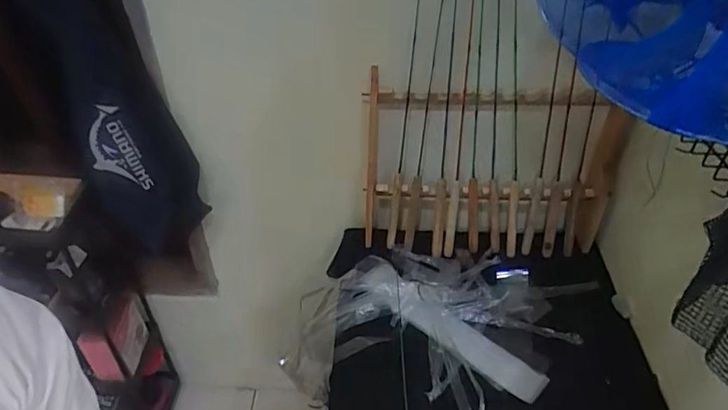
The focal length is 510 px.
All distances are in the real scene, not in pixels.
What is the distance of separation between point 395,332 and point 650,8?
0.613 m

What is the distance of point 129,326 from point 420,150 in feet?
2.718

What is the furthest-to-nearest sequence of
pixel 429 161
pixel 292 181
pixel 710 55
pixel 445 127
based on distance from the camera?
pixel 429 161, pixel 445 127, pixel 292 181, pixel 710 55

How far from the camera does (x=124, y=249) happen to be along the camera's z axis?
121.9 centimetres

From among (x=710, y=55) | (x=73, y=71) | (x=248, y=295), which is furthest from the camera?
(x=248, y=295)

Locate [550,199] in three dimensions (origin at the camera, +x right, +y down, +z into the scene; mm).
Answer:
(378, -11, 1032)

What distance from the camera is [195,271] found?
4.050 ft

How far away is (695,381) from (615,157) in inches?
16.67

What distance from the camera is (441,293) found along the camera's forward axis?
932 mm

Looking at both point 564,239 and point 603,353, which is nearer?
point 603,353

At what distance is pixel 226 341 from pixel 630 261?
99.3 cm

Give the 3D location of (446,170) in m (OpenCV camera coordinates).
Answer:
(0.185, -0.078, 1.133)

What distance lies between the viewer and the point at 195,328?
1.351 m

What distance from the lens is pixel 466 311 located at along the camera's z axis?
921 mm

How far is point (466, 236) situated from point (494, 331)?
29.0cm

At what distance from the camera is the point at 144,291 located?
1.297 meters

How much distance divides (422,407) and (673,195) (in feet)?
1.773

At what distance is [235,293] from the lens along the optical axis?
1253 millimetres

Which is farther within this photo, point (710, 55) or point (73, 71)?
point (73, 71)

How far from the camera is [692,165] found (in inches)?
31.60

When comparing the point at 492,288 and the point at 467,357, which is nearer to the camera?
the point at 467,357

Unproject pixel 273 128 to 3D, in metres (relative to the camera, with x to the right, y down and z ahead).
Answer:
(-0.079, -0.067, 0.444)

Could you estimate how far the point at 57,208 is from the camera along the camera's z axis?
96.1 cm
